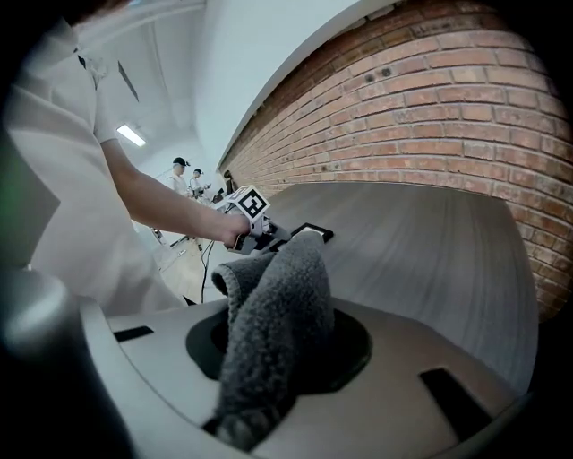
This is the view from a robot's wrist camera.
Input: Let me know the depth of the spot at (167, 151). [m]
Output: 2.886 metres, roughly.
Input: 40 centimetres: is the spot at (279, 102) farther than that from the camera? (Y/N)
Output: Y.
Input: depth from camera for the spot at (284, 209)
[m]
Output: Estimated at 0.675 metres.
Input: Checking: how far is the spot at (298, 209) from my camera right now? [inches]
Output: Around 24.0 inches.
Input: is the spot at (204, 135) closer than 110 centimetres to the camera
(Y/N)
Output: N.
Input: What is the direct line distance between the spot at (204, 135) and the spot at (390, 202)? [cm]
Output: About 354.5 centimetres, straight-line.
